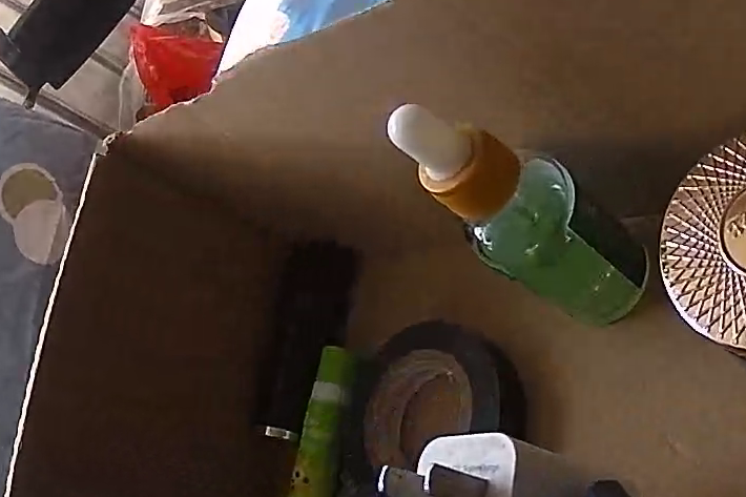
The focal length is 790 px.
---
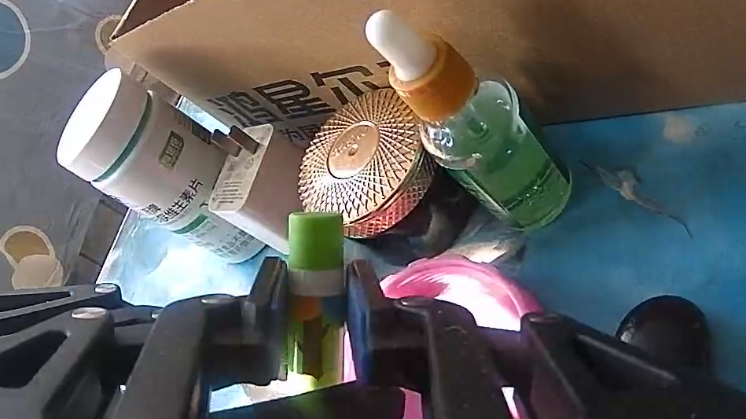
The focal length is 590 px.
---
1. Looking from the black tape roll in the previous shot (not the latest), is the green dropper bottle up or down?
up
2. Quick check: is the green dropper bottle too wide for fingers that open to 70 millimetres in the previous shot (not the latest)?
No.
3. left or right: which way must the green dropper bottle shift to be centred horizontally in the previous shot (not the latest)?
left
